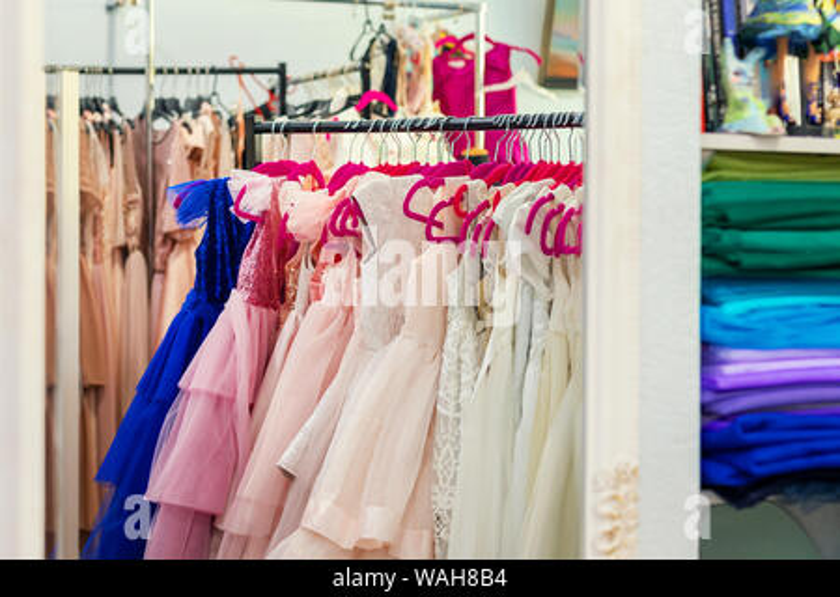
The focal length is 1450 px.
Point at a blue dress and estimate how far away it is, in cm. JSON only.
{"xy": [165, 374], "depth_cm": 355.5}
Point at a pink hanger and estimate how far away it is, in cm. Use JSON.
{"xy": [547, 230], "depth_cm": 331.0}
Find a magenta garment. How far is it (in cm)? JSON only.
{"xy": [465, 94], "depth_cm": 428.9}
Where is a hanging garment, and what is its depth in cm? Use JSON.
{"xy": [361, 346], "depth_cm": 354.9}
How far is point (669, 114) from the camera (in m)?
2.989
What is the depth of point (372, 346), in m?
3.524
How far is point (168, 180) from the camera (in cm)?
363.4
